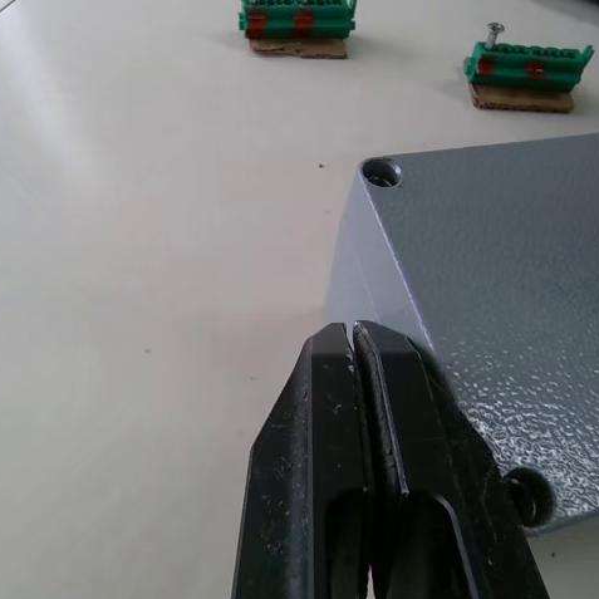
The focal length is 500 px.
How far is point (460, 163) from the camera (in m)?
0.10
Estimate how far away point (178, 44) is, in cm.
21.0
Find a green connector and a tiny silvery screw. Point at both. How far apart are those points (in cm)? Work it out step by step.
Green connector: at (268, 24), depth ≈ 20.6 cm
Tiny silvery screw: at (496, 28), depth ≈ 19.3 cm
Offset across the image ≈ 9.1 cm
Depth offset = 20.6 - 19.3 = 1.3 cm
Straight-line distance = √(offset across the image² + depth offset²) = √(9.1² + 1.3²) = 9.2 cm
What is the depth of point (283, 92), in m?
0.20
